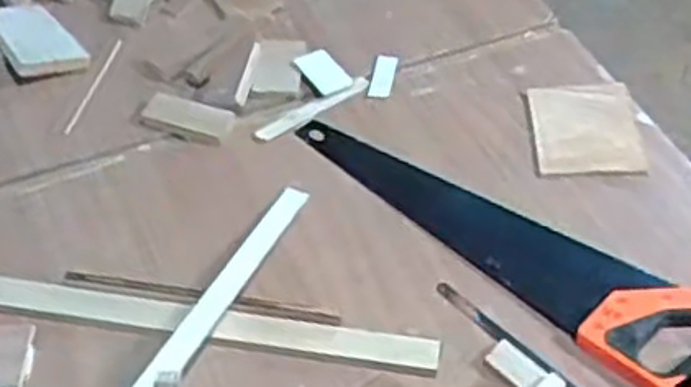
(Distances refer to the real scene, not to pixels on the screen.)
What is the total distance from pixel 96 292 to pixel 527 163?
0.455m

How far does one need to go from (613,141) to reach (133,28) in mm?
586

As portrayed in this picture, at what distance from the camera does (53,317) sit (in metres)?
0.914

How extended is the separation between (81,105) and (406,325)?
0.470 m

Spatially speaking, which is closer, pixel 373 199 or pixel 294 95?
pixel 373 199

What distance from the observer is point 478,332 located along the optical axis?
0.877 metres

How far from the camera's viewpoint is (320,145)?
1.059 meters

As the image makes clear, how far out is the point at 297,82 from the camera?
1.118m

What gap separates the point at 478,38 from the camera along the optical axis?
46.18 inches

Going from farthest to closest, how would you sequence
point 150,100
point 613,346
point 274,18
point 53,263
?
point 274,18
point 150,100
point 53,263
point 613,346

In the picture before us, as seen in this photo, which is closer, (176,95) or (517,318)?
(517,318)

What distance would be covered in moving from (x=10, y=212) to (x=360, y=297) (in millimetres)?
373

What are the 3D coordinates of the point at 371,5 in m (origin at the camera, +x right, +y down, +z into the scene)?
(0.034, -0.237, 1.223)

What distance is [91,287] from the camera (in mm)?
923

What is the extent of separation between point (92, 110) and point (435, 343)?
0.484m

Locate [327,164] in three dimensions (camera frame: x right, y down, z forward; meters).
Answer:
(-0.018, -0.030, 1.023)

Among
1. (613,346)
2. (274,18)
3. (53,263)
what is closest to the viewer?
(613,346)

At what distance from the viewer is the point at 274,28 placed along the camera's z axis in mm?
1203

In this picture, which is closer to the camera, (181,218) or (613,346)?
(613,346)

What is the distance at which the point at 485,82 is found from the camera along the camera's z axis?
112.0 cm

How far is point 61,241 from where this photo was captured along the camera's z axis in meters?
0.978

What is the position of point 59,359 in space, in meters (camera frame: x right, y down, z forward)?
(-0.249, 0.146, 0.872)

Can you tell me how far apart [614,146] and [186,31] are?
20.72 inches
